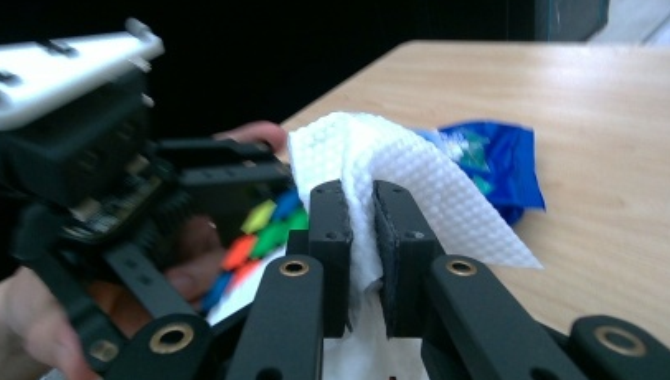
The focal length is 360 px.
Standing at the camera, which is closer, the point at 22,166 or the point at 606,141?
the point at 22,166

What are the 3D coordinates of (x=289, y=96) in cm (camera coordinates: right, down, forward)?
(-13.0, -26.7, 102.2)

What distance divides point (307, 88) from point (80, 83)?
0.997 m

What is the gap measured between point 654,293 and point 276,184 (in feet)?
0.717

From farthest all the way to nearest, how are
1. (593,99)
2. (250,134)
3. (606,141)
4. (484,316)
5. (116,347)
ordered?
(593,99) > (606,141) > (250,134) > (116,347) > (484,316)

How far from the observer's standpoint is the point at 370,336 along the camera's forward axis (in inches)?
3.36

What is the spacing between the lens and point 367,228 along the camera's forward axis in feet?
0.304

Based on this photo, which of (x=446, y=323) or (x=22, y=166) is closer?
(x=446, y=323)

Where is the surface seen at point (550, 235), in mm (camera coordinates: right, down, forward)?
(150, 32, 252)

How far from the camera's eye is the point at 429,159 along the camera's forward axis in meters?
0.111

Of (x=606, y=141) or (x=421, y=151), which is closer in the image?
(x=421, y=151)

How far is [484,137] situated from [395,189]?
0.772ft

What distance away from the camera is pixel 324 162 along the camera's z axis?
0.123m

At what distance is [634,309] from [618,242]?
4.9 centimetres

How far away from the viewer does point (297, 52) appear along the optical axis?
1024 mm

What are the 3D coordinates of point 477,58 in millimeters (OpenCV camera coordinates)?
(198, -182, 500)

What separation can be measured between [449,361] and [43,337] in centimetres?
13.9

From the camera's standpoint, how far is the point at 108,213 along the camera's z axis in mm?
129

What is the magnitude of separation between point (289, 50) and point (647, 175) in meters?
0.905

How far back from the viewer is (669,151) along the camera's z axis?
27.6cm

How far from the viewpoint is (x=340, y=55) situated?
3.721ft

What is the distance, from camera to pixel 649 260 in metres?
0.218

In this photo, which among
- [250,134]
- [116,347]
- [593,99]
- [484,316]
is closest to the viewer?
[484,316]
